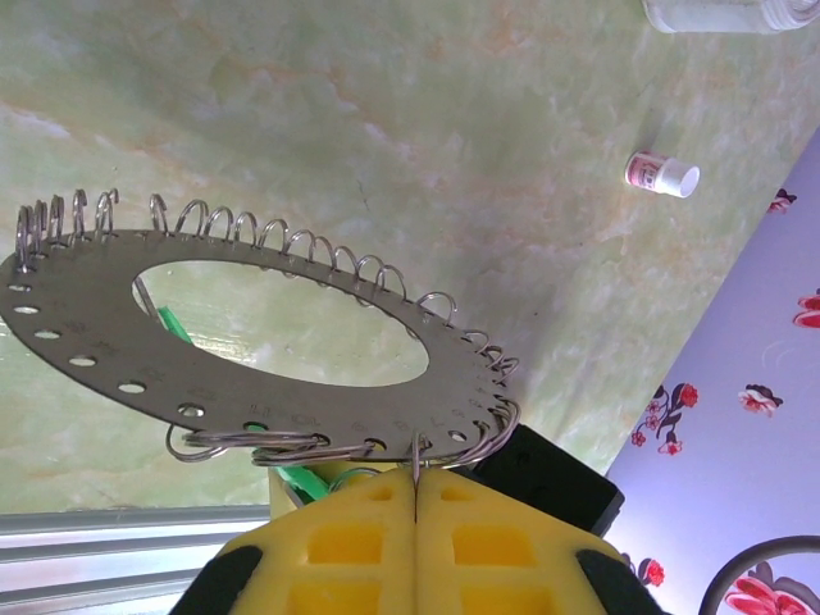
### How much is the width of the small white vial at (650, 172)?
Around 29 millimeters

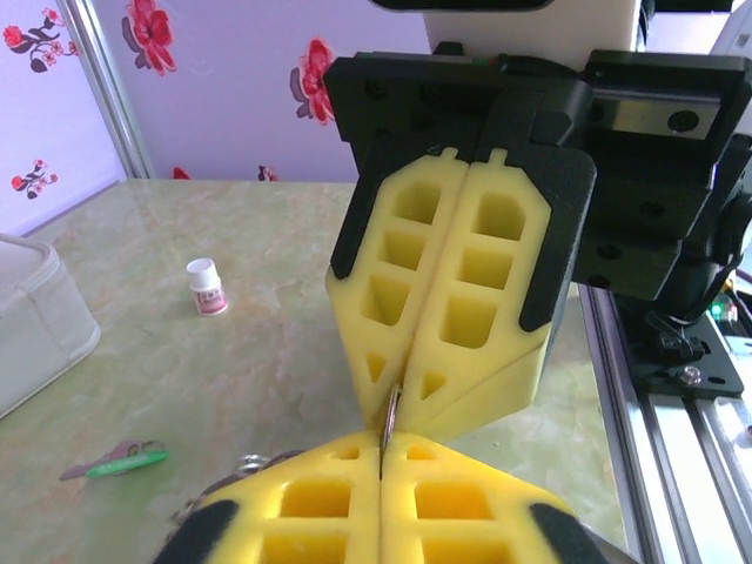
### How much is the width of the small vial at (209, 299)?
Around 27 millimeters

